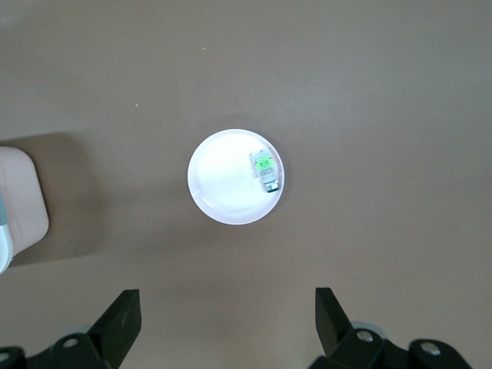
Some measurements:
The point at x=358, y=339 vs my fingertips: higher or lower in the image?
lower
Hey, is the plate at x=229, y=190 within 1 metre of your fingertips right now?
yes
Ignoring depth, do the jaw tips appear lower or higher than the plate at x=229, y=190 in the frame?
lower
